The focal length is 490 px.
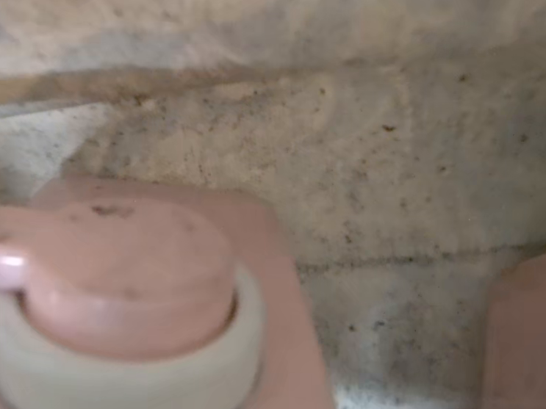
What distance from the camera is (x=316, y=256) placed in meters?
0.131

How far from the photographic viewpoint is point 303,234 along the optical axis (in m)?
0.129

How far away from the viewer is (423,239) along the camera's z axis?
0.134 meters

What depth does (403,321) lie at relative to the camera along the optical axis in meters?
0.138

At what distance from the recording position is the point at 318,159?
4.94 inches

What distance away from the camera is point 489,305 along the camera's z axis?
5.46 inches

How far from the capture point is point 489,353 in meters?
0.134

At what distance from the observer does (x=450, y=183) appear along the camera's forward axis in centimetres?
13.3

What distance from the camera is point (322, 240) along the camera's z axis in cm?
13.0
